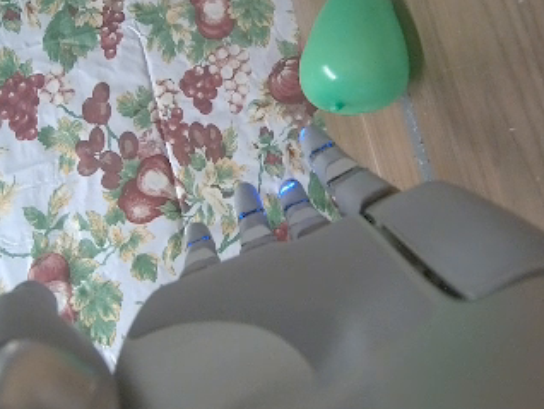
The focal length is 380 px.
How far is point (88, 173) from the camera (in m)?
0.512
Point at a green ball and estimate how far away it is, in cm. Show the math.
Location: (353, 64)
Opposite edges: (305, 50), (406, 50)
Apparent span = 406 − 305 = 101 px
Real span ≈ 6.0 cm
Depth = focal length × real span ÷ apparent span = 380 × 6.0 ÷ 101 = 22.6 cm
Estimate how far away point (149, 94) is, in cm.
52.9
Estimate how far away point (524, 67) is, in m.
0.156
